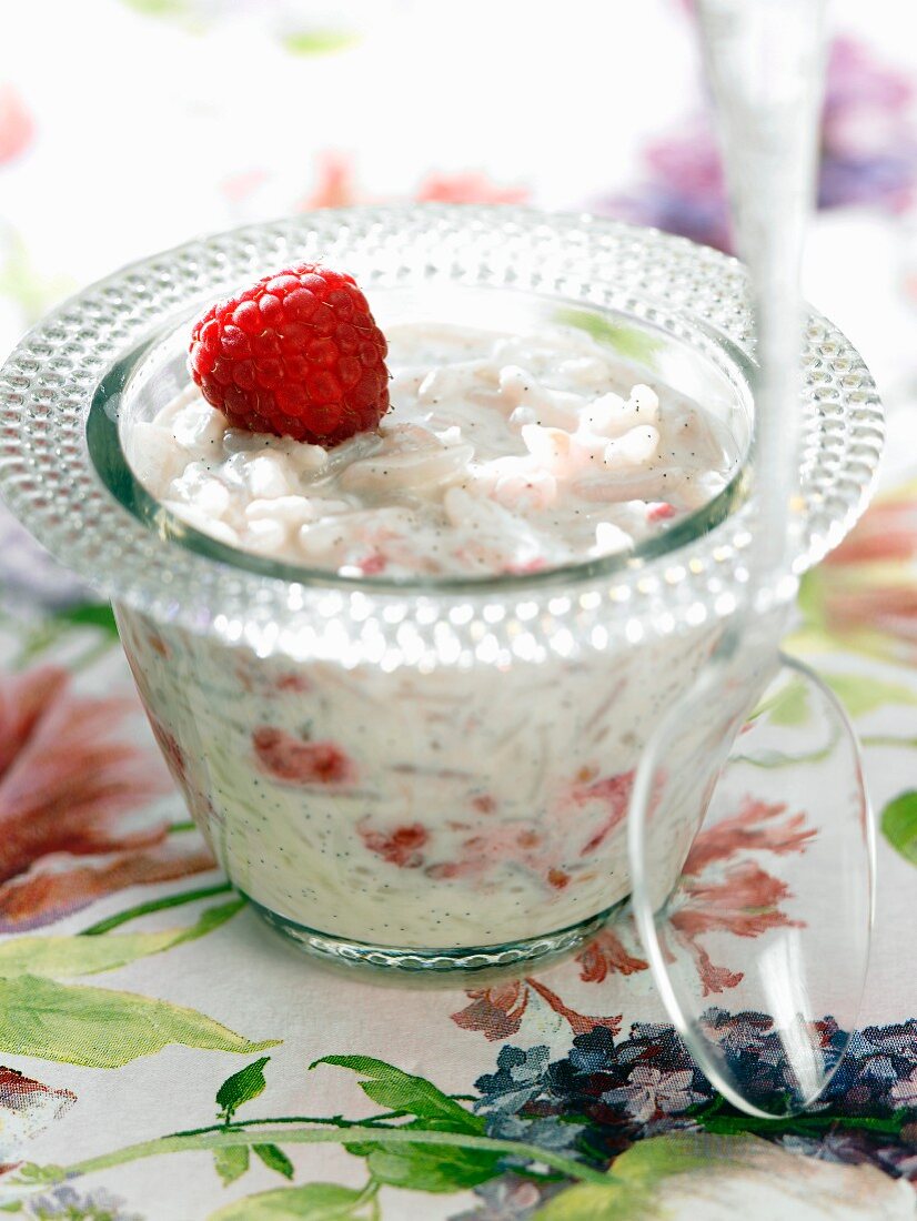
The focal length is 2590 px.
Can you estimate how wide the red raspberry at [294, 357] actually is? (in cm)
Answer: About 2.0 cm across.
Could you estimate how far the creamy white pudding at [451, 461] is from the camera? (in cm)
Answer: Close to 28.7 cm.
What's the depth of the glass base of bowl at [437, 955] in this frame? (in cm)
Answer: It's about 29.2 cm away.
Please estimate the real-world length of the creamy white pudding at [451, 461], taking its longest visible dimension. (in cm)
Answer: Estimated 6.5 cm.
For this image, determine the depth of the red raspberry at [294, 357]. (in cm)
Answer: The red raspberry at [294, 357] sits about 28.9 cm away.
